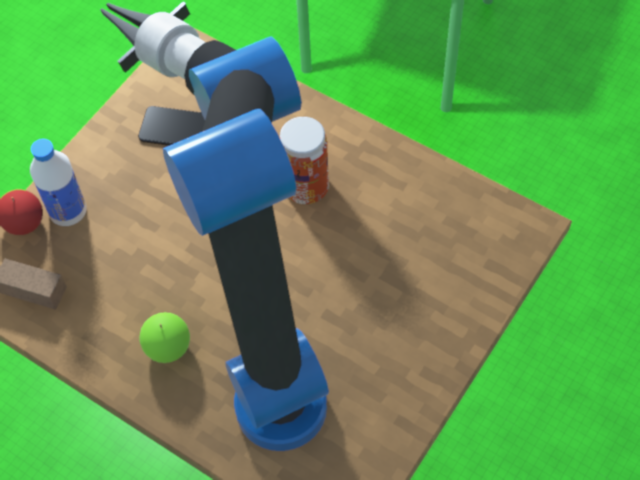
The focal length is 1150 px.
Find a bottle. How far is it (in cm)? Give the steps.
Pixel: (56, 184)
Edge pixels: (37, 189), (74, 174)
Apparent size = sqrt((74 - 37)^2 + (189 - 174)^2) = 40 px
Real size ≈ 5.7 cm
Depth = focal length * real size / apparent size = 1150 * 5.7 / 40 = 163.9 cm
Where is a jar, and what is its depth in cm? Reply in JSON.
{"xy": [307, 158], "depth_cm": 165.2}
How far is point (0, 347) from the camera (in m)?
2.629
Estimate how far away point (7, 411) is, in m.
2.549
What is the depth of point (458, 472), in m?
2.450
